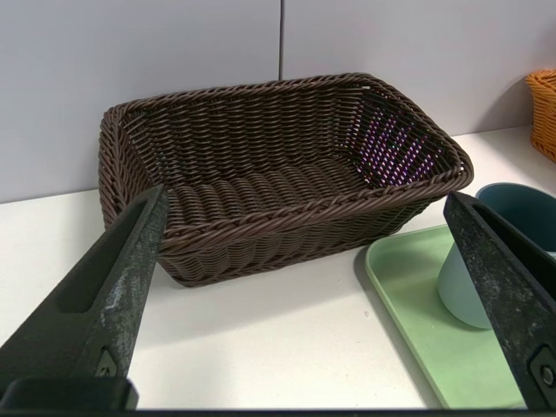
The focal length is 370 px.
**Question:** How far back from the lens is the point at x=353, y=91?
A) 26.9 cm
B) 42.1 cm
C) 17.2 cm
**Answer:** B) 42.1 cm

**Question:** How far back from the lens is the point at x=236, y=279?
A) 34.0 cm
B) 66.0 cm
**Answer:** A) 34.0 cm

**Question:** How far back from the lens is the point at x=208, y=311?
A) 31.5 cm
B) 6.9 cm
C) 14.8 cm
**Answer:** A) 31.5 cm

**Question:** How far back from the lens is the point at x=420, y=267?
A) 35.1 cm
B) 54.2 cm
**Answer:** A) 35.1 cm

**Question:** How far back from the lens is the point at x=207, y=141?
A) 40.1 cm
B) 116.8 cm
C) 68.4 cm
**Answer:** A) 40.1 cm

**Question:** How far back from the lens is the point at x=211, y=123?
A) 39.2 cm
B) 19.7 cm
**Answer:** A) 39.2 cm

